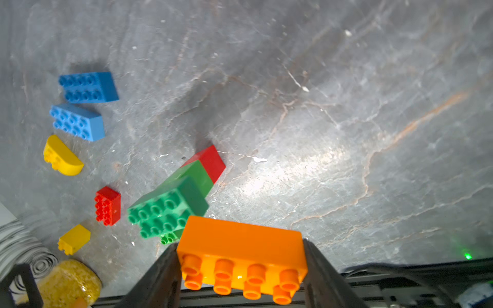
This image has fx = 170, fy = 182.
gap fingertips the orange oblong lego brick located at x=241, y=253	0.5 inches.
